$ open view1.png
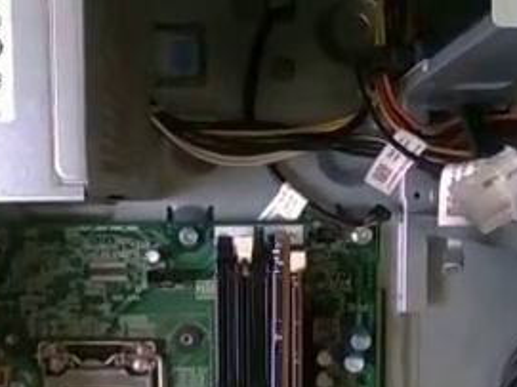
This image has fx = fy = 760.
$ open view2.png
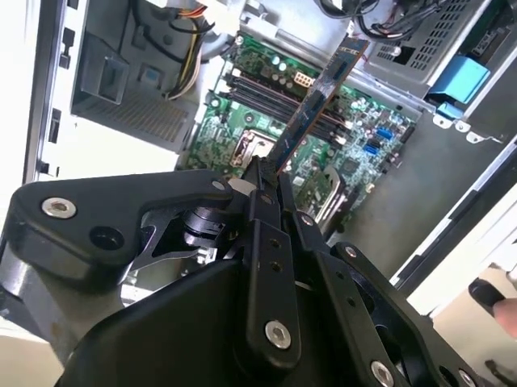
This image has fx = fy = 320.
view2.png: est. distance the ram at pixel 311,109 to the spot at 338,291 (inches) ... 3.8
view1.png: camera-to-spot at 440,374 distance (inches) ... 13.2
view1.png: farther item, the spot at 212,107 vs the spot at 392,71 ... spot at 212,107
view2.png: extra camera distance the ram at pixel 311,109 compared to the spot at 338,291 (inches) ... 2.8
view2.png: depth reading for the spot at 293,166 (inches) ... 16.4
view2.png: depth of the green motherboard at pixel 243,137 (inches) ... 15.3
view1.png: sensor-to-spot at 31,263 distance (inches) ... 12.3
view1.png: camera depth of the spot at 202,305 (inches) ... 12.4
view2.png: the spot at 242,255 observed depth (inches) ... 3.7
